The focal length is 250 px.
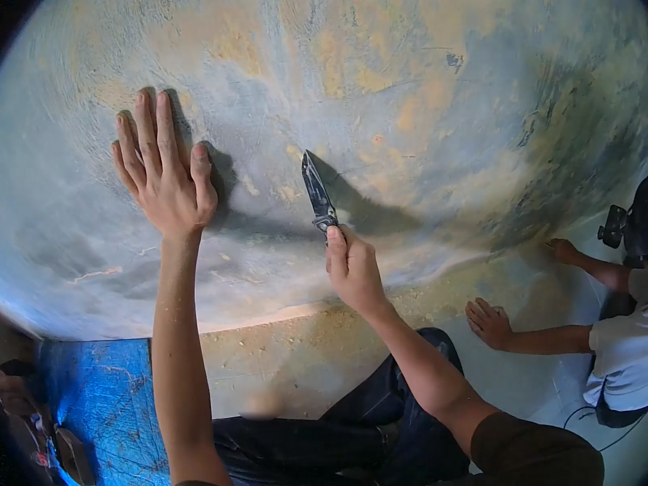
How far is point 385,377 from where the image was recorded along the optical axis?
1.545 ft

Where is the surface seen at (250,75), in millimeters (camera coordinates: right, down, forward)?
(-65, -140, 170)

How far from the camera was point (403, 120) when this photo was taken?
0.234 metres

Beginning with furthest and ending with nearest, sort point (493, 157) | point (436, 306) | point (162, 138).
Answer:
point (436, 306), point (493, 157), point (162, 138)

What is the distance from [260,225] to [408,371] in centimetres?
30.4

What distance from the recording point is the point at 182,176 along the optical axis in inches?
8.61

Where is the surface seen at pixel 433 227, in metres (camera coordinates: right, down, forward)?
(0.203, -0.030, 0.434)

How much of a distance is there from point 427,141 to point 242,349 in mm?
687

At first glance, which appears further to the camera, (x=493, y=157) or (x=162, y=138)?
(x=493, y=157)

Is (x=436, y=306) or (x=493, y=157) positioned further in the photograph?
(x=436, y=306)

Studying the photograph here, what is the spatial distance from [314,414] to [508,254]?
767 millimetres

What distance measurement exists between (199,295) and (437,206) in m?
0.497

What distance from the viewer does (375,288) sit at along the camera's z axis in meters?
0.308

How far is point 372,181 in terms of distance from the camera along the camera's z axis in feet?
1.003

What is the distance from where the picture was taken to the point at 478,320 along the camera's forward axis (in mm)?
591

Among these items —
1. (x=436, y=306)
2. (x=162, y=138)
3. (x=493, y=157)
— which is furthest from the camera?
(x=436, y=306)

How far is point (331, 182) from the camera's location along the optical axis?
296 millimetres

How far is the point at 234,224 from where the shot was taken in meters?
0.325

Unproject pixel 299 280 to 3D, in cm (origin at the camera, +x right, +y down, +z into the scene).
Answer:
(-5.1, 7.6, 50.1)

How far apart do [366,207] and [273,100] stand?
0.206 metres

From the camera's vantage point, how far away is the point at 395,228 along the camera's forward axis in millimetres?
414

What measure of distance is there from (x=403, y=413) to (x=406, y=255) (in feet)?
1.153
